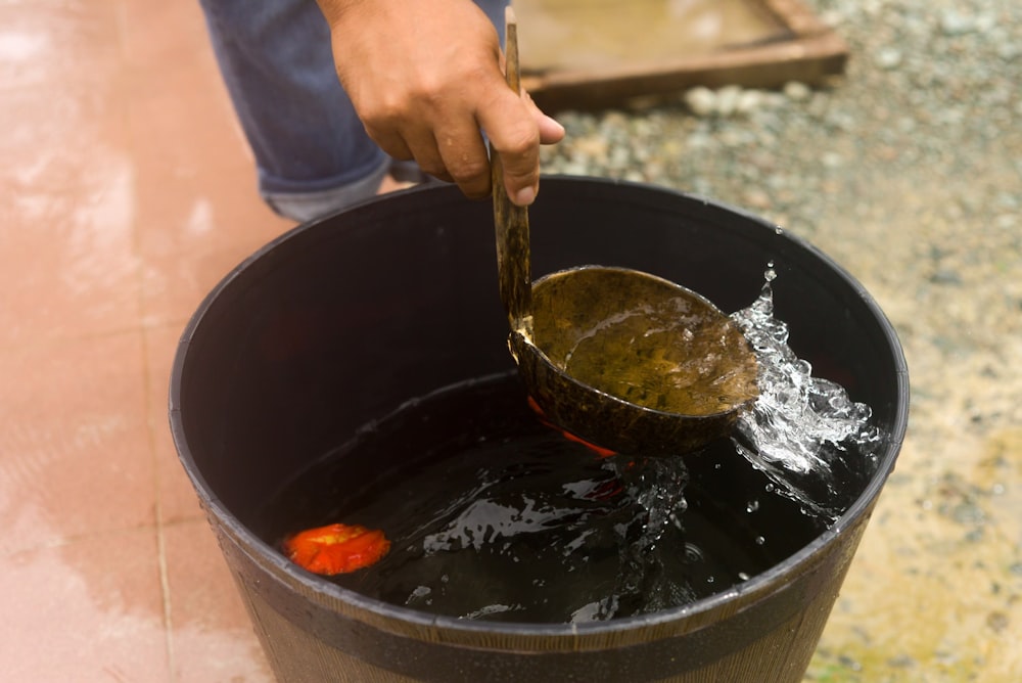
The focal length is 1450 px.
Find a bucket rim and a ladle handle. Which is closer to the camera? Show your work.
Bucket rim: pixel (551, 630), depth ≈ 72.0 cm
Ladle handle: pixel (511, 212), depth ≈ 86.2 cm
Compare the depths: 72.0 < 86.2
Closer to the camera: bucket rim
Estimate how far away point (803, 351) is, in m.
0.986
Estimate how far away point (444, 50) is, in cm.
79.5
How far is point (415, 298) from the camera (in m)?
1.082
